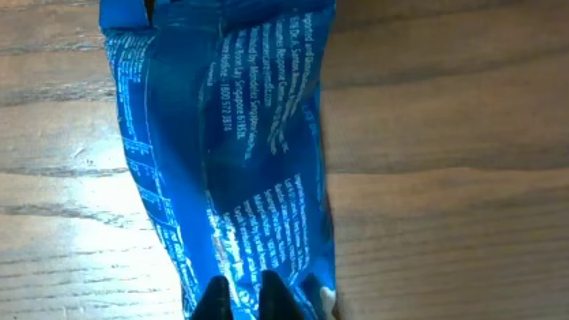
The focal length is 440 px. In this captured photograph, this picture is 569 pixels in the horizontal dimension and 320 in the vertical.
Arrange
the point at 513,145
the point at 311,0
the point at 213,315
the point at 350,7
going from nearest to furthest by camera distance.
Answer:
the point at 213,315 < the point at 311,0 < the point at 350,7 < the point at 513,145

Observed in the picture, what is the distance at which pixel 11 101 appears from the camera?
0.399ft

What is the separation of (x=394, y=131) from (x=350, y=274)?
0.181ft

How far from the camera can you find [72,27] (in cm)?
11.6

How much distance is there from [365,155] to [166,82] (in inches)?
2.90

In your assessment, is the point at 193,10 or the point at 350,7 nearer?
the point at 193,10

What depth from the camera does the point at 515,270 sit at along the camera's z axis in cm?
17.1

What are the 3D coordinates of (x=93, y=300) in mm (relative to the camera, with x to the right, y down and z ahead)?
(-69, 51, 154)

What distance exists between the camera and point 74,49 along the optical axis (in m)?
0.118

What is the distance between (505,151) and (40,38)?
14.6 cm

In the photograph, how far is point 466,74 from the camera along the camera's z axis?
136 millimetres

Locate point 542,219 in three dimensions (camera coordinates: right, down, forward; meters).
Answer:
(0.088, 0.020, 0.162)

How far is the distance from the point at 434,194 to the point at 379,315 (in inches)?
2.09

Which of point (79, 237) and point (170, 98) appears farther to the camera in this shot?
point (79, 237)

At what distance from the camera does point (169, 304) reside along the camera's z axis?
159 mm

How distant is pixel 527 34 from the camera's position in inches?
5.26

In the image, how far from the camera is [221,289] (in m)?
0.086

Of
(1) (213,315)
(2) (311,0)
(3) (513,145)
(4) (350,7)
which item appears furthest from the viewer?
(3) (513,145)

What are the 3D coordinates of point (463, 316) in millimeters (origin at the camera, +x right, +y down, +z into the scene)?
(67, 59, 177)

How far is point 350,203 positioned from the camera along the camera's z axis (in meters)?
0.150

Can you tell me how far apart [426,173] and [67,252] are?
12.3 centimetres

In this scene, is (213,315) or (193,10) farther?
(193,10)

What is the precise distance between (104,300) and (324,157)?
9.4cm
